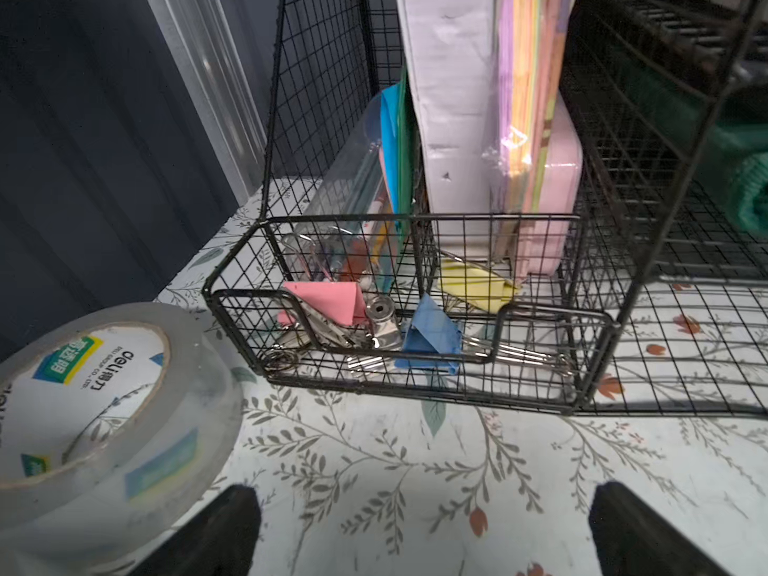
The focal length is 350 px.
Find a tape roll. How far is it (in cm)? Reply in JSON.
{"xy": [75, 422], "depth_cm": 20.2}
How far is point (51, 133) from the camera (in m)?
0.248
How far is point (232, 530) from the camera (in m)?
0.084
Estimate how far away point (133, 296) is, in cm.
31.2
